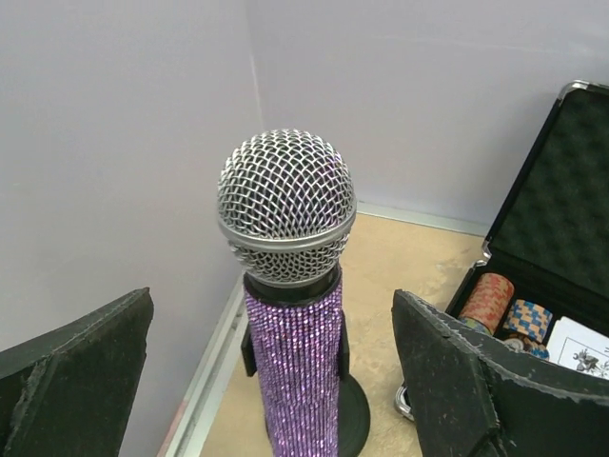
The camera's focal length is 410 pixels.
Along the viewing direction, how far away is the spot at x=106, y=69, in m? Answer: Approximately 0.281 m
In three-dimensional space, how far apart are the spot at x=138, y=311 and the spot at x=522, y=430, in m? Answer: Approximately 0.110 m
Is the gap between the camera and the spot at x=138, y=311 smaller than 0.3 m? (Y/N) Answer: Y
What depth does the camera see the spot at x=522, y=430 at, in m? Answer: Approximately 0.068 m
What distance is the spot at x=92, y=172 from the camera at, in m? Answer: Approximately 0.288 m
In terms of depth, which comes first from the camera: the spot at x=88, y=200 or the spot at x=381, y=184? Answer: The spot at x=88, y=200
